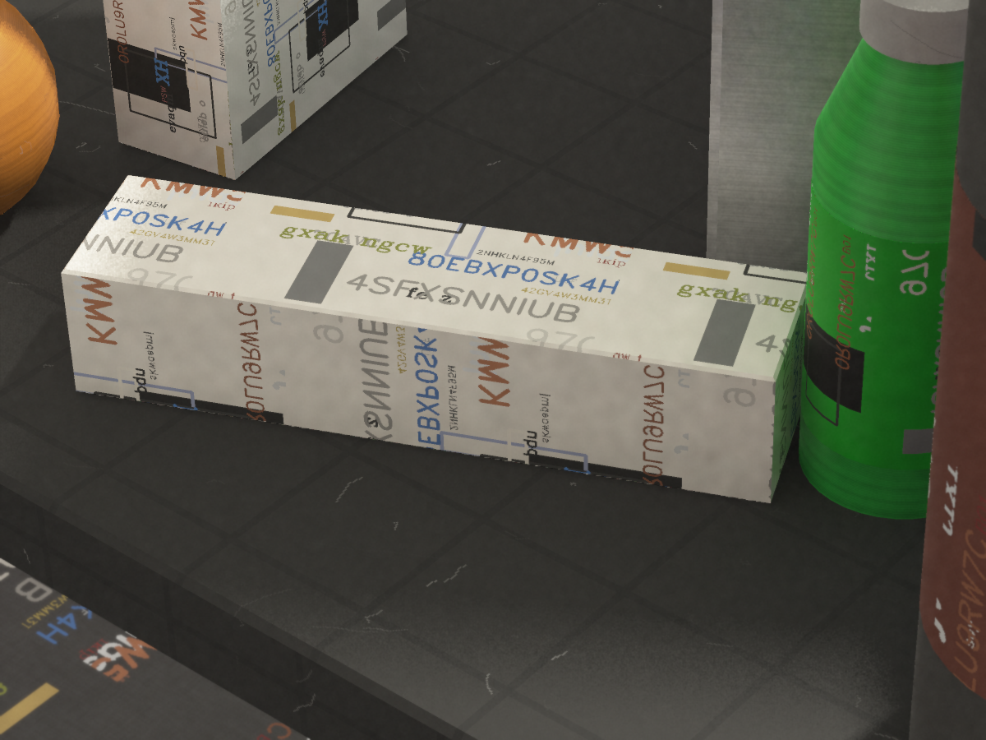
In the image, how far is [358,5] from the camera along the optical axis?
88.5 cm

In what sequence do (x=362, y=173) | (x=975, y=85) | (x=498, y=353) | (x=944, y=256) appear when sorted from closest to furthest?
(x=975, y=85), (x=944, y=256), (x=498, y=353), (x=362, y=173)

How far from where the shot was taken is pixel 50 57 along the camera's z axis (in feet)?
2.987

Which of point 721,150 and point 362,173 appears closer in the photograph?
point 721,150

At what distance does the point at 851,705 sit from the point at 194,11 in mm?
274

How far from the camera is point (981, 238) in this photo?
570 mm

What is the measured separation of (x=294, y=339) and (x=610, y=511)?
8.7 centimetres

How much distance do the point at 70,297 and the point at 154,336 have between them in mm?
23

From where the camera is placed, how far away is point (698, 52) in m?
0.905

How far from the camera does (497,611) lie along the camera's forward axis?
2.329ft

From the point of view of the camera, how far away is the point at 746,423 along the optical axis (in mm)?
725

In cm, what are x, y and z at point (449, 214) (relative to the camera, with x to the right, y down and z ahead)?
(-1.2, -4.2, 84.0)

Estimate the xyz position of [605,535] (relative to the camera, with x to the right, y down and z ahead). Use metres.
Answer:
(0.026, 0.039, 0.731)

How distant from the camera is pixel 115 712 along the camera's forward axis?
1.861 meters

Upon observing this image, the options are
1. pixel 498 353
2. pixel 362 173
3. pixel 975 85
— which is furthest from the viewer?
pixel 362 173

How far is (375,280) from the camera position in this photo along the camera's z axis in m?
0.750

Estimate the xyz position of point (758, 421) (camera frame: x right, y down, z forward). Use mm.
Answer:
(62, 12, 724)

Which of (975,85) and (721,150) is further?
(721,150)

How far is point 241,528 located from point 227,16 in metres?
0.160

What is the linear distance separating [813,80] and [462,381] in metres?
0.111

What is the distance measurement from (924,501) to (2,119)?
0.847 feet

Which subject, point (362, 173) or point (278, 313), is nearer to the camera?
point (278, 313)

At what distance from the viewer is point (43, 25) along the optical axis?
925 millimetres
